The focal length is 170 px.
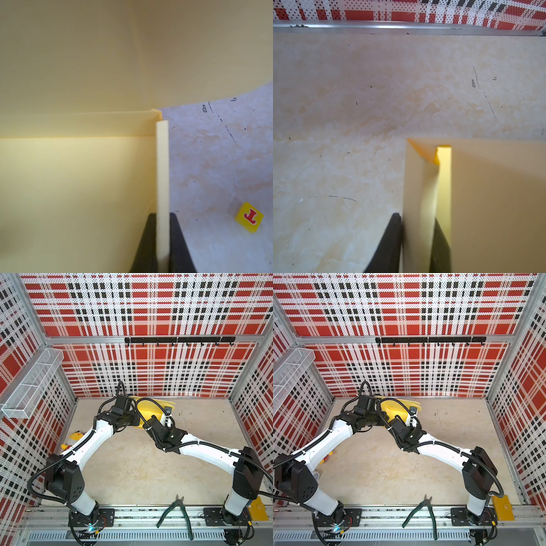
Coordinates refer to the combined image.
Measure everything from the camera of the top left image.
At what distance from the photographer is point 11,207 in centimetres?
13.1

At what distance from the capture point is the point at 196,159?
0.325 m

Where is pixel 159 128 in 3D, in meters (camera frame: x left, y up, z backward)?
(-0.010, 0.003, -0.071)

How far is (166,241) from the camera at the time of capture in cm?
7.0

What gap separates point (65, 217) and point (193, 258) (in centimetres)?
22.2

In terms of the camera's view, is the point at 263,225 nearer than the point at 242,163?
Yes

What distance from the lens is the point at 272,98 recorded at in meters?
0.358

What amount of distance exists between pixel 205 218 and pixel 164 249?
0.244m

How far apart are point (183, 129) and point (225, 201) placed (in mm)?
153

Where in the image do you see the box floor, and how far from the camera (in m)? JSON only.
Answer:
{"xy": [57, 190], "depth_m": 0.127}

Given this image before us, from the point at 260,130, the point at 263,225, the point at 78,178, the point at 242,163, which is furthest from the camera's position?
the point at 260,130

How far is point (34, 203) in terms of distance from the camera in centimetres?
12.9

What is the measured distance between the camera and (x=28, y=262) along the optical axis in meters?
0.123

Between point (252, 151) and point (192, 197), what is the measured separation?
149 mm

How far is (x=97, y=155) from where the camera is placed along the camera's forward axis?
4.82 inches

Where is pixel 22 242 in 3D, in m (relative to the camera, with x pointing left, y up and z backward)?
(0.073, -0.065, -0.125)

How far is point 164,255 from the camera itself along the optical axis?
6.8cm

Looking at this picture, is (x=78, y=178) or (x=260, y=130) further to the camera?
(x=260, y=130)
